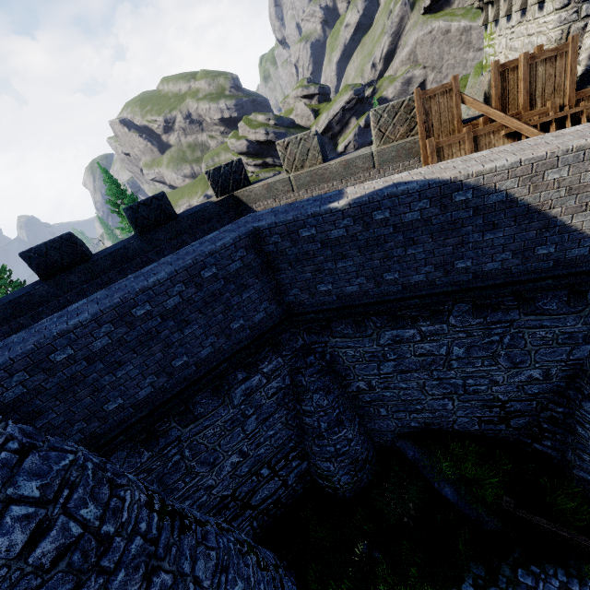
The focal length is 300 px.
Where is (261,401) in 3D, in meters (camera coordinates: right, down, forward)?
(-1.03, 3.27, 9.07)

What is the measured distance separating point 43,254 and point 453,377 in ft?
40.7

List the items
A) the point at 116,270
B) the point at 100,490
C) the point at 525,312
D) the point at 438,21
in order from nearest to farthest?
the point at 100,490, the point at 525,312, the point at 116,270, the point at 438,21

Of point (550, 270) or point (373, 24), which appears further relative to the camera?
point (373, 24)

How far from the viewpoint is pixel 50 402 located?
5504mm

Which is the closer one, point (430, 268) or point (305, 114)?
point (430, 268)

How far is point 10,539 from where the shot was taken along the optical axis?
3656 mm

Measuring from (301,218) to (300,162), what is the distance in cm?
436

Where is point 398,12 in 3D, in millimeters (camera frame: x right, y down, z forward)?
(22401, -61031, 63719)

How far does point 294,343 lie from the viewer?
9055mm

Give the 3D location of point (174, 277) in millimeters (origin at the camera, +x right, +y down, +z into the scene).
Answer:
(-2463, -349, 6039)

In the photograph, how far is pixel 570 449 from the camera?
29.8 feet

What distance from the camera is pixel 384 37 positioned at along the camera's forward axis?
64.9 m

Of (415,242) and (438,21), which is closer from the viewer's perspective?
(415,242)

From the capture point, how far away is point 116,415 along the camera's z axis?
6.26 metres

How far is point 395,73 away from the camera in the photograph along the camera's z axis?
6288cm

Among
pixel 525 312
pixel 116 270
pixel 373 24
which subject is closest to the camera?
pixel 525 312

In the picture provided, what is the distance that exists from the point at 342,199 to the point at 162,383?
561cm

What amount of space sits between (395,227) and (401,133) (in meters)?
4.48

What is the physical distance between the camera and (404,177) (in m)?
6.08

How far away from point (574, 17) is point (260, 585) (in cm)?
1575

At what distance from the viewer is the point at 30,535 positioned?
381cm

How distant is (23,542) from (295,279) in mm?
6072
